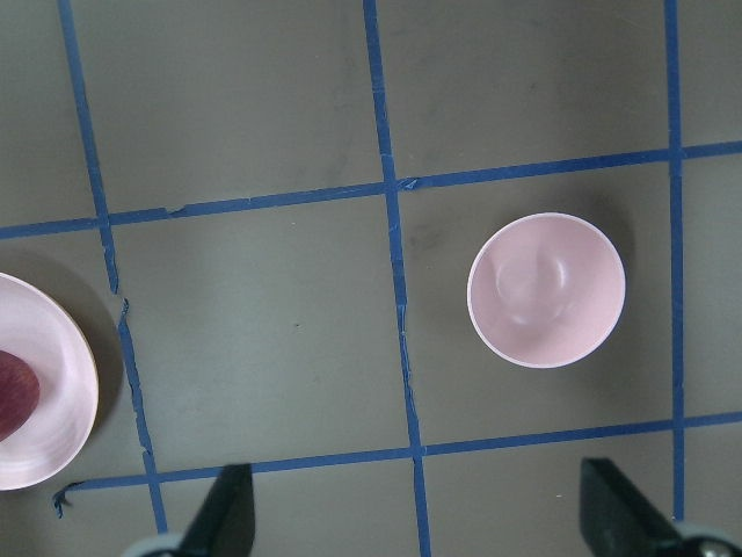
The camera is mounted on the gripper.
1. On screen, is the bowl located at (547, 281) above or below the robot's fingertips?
The bowl located at (547, 281) appears above the robot's fingertips in the photo.
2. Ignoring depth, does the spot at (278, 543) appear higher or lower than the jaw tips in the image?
The spot at (278, 543) is lower in the image.
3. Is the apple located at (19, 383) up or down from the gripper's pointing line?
The gripper should go down.
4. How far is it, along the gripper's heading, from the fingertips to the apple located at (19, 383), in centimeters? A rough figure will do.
27 centimeters in the pointing direction.
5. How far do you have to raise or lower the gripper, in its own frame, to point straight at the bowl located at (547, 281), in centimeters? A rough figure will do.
Go 3 centimeters up.
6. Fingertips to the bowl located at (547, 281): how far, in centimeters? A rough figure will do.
32 centimeters, roughly.
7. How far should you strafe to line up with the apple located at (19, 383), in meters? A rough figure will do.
Something like 0.30 meters to the left.
